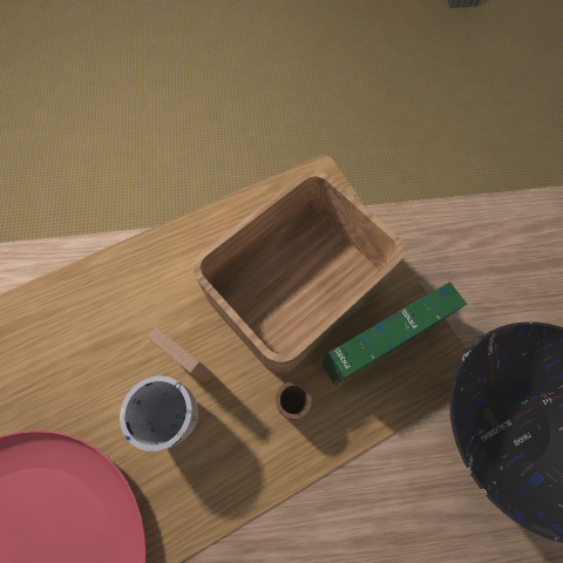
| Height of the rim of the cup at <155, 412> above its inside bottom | 76 mm |
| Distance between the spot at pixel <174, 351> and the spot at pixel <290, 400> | 146 mm |
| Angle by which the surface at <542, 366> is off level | 48° |
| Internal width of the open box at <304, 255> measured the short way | 137 mm |
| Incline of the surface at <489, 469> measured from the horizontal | 48° |
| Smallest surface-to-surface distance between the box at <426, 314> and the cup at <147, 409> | 143 mm |
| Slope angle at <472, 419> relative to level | 44° |
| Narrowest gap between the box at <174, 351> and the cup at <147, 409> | 13 mm |
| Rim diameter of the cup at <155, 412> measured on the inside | 57 mm |
